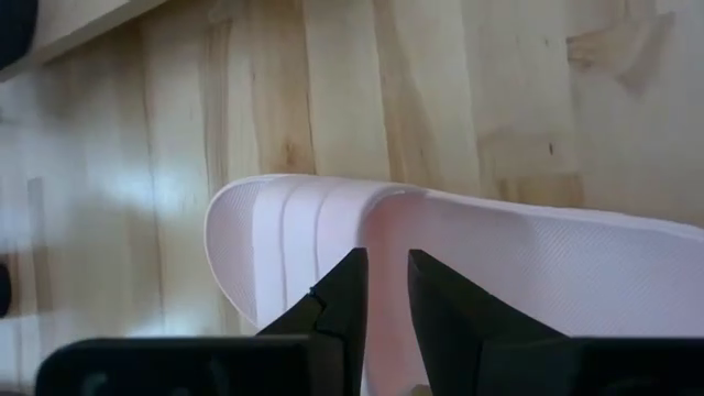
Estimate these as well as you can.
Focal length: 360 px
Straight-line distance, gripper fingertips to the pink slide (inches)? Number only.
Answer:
4.4
